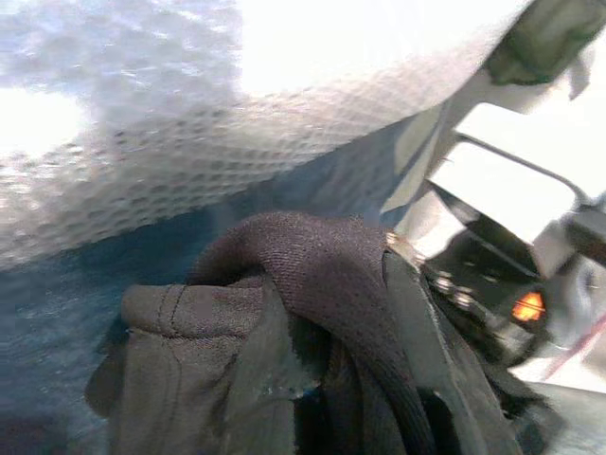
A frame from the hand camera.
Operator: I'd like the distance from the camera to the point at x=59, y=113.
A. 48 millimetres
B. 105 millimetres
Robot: B. 105 millimetres
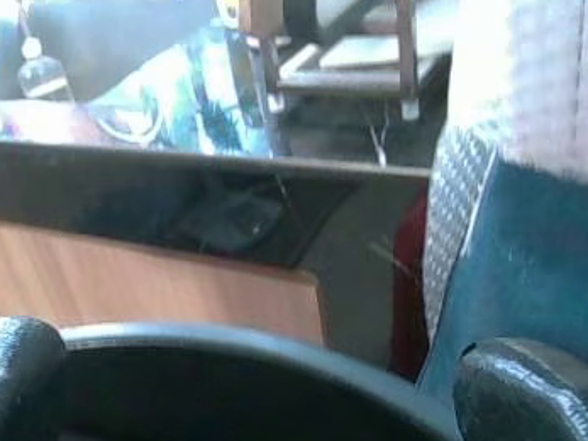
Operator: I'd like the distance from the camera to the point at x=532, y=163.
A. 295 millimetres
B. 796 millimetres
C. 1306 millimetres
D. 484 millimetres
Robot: A. 295 millimetres
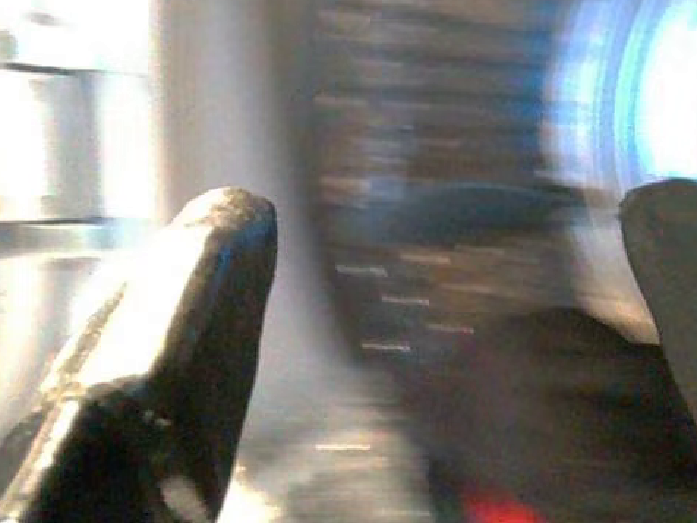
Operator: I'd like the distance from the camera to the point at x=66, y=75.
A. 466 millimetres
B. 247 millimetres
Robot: B. 247 millimetres
